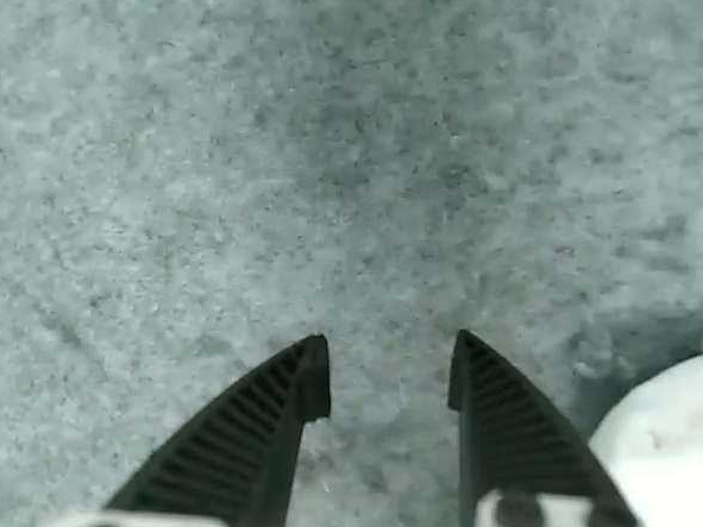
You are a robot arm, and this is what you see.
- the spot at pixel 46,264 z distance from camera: 17.1 cm.
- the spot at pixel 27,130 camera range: 16.2 cm.
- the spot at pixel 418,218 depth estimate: 16.4 cm.
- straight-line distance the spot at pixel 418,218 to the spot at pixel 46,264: 11.7 cm.
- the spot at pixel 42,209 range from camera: 16.7 cm.
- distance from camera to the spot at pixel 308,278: 16.9 cm.
